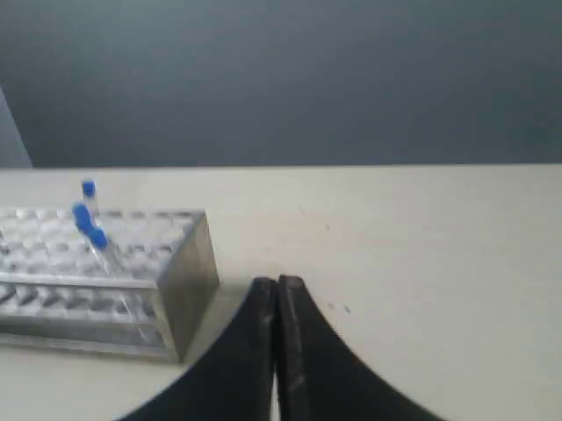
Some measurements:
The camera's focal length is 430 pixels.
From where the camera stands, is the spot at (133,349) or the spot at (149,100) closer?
The spot at (133,349) is nearer.
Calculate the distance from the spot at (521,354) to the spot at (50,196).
Straight line: 67.1 cm.
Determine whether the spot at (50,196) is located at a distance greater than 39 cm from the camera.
Yes
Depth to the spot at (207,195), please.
That's 65.4 cm.
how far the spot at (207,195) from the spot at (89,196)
The distance is about 22.4 cm.
